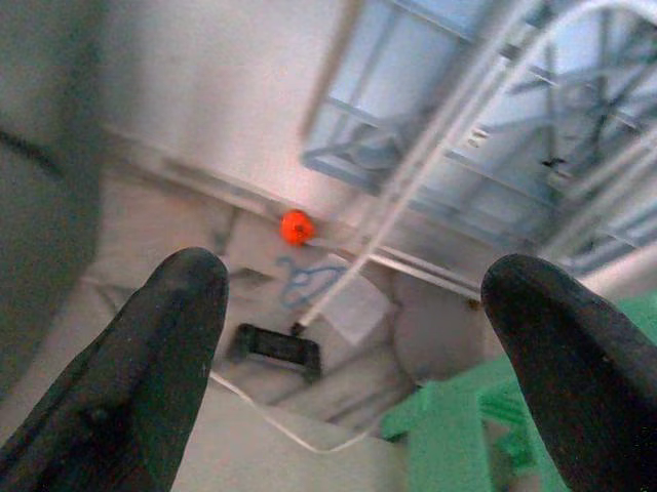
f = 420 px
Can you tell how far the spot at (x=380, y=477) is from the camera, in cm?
84.6 centimeters.
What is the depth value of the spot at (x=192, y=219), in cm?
105.8 centimeters.
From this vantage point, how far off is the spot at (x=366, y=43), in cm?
73.1 centimeters.
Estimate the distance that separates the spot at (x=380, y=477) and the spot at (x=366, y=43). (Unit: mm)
833 millimeters.
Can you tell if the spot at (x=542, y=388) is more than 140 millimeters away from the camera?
Nope.
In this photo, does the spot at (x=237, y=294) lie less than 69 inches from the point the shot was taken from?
Yep.
